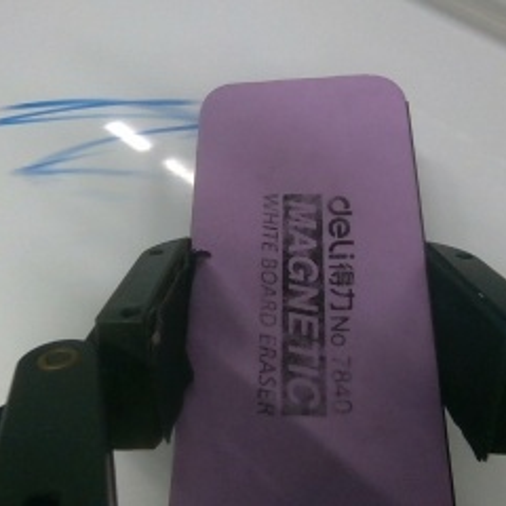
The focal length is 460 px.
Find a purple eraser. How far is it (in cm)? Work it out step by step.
Location: (310, 429)
Opposite edges: (192, 290), (426, 290)
Span in the image = 426 - 192 = 234 px
Physical span ≈ 4.3 cm
Depth = focal length * physical span / span in the image = 460 * 4.3 / 234 = 8.5 cm
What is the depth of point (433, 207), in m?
0.14
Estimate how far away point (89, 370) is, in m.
0.06
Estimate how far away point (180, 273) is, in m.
0.08
